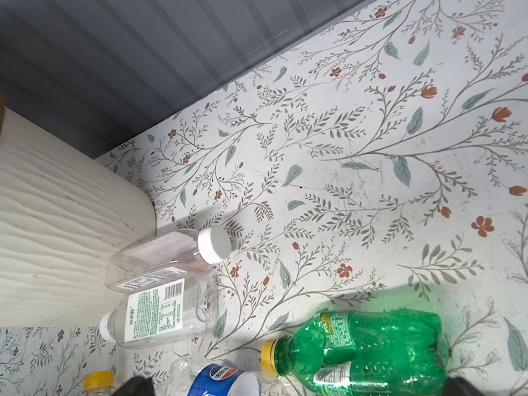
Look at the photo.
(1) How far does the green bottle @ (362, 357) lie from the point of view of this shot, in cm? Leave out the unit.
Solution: 22.6
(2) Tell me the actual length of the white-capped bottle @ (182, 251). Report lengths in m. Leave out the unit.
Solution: 0.161
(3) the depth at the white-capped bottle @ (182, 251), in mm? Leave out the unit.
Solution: 337
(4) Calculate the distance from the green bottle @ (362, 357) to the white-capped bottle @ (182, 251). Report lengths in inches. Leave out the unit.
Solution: 8.8
